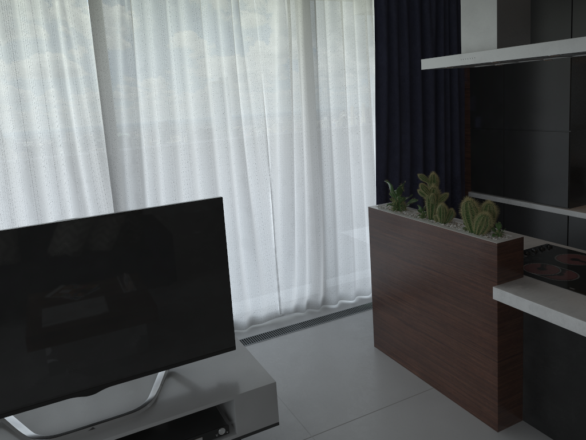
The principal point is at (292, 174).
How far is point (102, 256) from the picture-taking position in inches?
77.8

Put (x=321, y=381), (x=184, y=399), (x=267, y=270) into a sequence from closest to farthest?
(x=184, y=399)
(x=321, y=381)
(x=267, y=270)

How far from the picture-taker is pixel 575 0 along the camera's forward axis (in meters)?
3.42

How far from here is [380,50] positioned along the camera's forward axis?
3969 millimetres

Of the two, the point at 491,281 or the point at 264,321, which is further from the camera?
the point at 264,321

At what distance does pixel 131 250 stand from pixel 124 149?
1.42m

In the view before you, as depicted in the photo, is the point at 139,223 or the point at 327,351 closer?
the point at 139,223

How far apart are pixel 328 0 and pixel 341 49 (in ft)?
1.26

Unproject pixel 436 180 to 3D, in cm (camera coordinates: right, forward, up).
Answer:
(81, 286, -3)

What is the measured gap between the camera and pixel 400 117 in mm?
4151

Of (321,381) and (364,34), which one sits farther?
(364,34)

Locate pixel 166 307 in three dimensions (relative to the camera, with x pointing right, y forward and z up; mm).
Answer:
(-530, 2113, -556)

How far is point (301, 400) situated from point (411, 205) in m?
2.03

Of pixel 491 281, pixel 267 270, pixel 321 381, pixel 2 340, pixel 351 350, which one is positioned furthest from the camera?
pixel 267 270

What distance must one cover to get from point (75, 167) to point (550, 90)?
331cm

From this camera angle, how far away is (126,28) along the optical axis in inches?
123

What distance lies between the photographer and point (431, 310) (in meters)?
2.83

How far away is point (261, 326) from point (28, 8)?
8.62 feet

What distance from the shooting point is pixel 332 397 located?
286cm

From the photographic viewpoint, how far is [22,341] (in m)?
1.88

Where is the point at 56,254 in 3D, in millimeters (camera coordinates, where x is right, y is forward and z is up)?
(-889, 1900, -298)

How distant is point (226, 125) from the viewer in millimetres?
3515

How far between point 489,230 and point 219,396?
1471 millimetres
